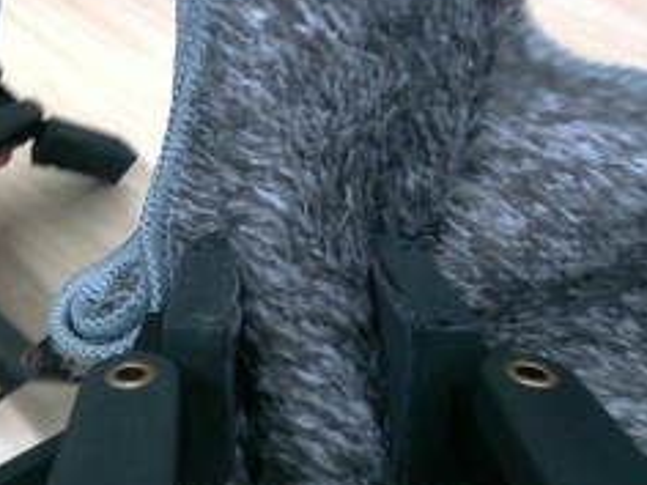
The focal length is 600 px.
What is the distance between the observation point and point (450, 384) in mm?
77

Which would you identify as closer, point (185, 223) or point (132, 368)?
point (132, 368)

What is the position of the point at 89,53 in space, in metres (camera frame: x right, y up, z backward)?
(-0.125, 0.101, -0.303)

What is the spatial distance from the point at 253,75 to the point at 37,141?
180 millimetres

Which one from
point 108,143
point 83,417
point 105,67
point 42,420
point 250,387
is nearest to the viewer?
point 83,417

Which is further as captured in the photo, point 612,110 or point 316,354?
point 612,110

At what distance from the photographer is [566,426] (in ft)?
0.210

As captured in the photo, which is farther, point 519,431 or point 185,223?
point 185,223

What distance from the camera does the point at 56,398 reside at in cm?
21.5

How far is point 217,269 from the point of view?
0.273 feet

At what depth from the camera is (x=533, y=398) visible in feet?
0.223

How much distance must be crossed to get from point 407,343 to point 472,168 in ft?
0.175

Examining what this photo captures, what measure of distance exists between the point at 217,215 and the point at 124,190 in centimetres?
18.8

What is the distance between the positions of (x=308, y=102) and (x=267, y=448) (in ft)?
0.164

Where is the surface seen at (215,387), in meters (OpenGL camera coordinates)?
(-0.013, -0.018, -0.072)

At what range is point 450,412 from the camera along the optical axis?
0.077 meters

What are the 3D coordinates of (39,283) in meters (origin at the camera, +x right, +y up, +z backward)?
(-0.120, -0.017, -0.239)

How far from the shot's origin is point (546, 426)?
64 millimetres

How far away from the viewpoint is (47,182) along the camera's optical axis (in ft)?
0.868

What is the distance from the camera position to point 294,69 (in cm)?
8.6

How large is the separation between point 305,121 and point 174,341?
3.7 cm

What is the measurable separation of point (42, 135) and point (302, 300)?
7.39 inches

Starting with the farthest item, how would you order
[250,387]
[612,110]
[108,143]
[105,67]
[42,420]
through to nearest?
[105,67]
[108,143]
[42,420]
[612,110]
[250,387]
